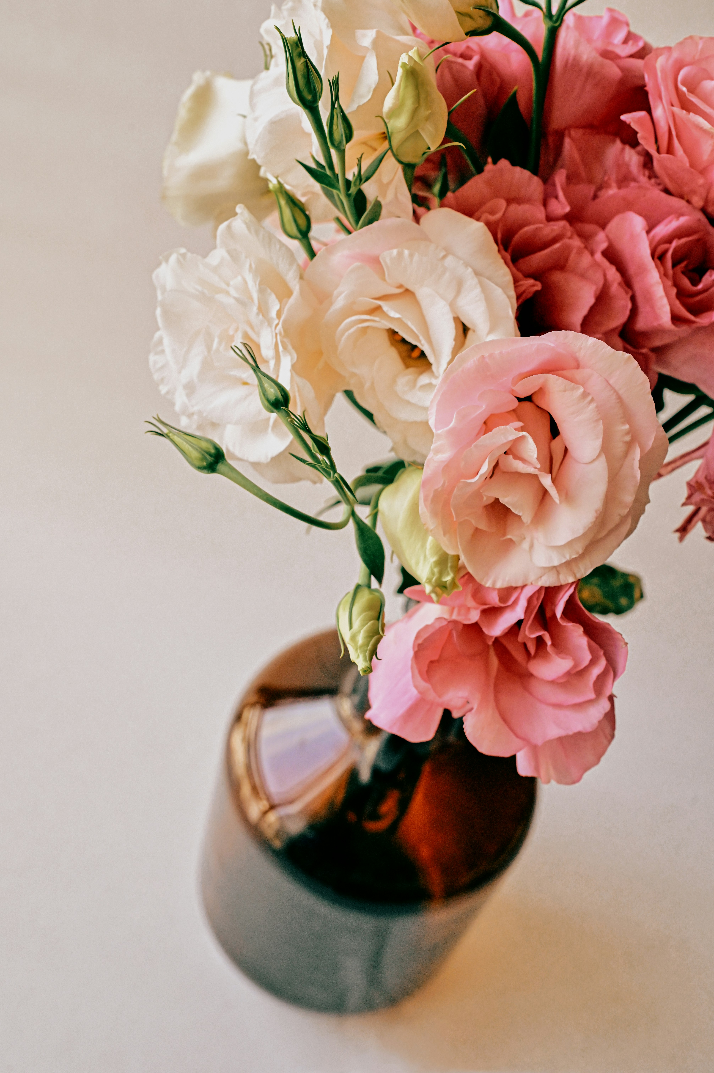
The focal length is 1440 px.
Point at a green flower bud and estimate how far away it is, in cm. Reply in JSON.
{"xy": [415, 537], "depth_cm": 37.5}
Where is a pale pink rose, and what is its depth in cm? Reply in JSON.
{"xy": [505, 675], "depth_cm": 39.9}
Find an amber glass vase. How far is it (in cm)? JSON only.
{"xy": [350, 839], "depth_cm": 53.7}
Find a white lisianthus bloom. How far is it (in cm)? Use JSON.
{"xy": [230, 319], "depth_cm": 38.6}
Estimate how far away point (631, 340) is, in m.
0.390
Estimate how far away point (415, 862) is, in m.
0.539
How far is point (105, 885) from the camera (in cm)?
69.1
